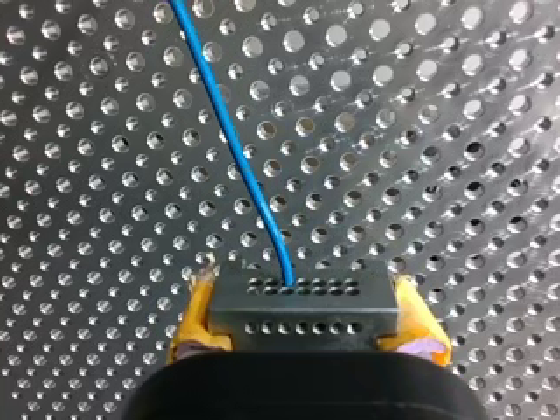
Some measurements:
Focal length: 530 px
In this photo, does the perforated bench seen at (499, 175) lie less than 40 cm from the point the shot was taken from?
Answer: Yes.
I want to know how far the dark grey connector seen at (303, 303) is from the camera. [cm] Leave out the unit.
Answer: 11.4
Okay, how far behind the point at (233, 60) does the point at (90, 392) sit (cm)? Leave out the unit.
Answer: 10.5
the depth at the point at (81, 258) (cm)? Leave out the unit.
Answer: 31.9
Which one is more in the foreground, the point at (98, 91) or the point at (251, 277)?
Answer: point at (251, 277)
